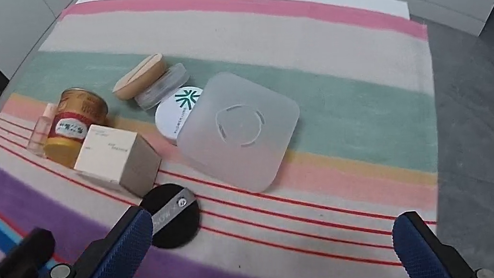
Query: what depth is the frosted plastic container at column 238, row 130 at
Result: 22.3 cm
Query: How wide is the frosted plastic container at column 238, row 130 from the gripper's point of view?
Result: 8.0 cm
